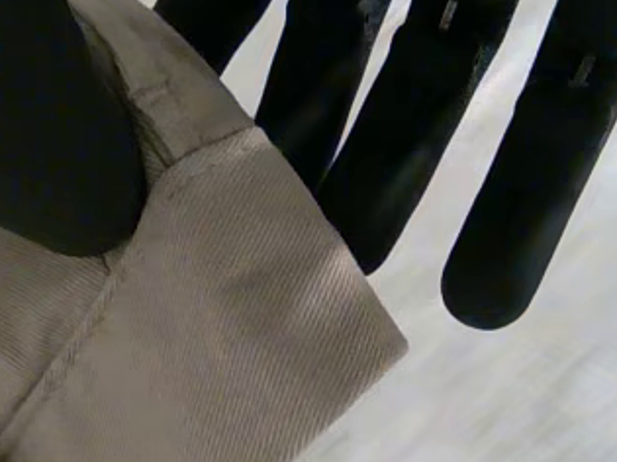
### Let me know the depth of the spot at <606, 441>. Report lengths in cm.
~47cm

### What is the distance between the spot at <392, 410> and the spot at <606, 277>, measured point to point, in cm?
~15cm

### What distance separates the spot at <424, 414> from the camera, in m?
~0.46m

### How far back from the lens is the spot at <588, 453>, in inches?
~18in

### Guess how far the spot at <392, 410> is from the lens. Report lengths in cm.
~46cm

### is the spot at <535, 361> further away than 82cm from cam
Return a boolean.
false

